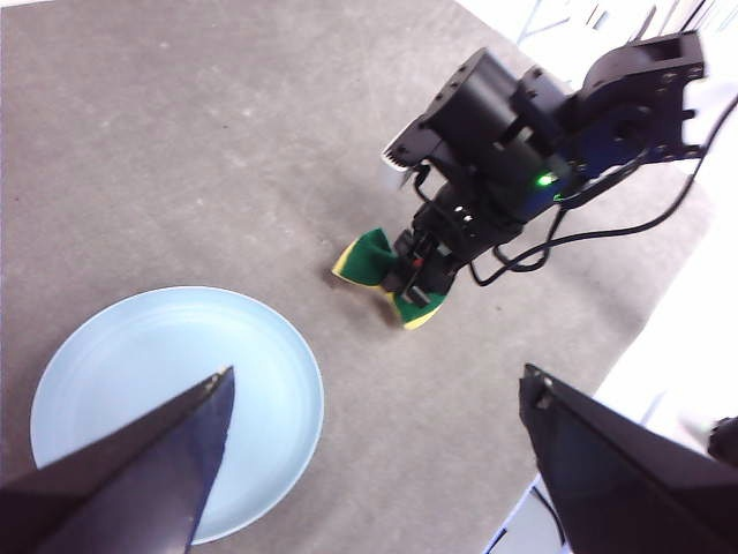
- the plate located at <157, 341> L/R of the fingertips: Left.
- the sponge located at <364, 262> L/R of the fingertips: Left.
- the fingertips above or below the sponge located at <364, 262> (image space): Below.
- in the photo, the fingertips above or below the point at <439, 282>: Below.
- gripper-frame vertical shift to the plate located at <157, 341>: Down 13 centimetres.
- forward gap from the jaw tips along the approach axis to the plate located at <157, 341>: 27 centimetres.
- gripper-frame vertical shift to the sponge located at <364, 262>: Down 9 centimetres.
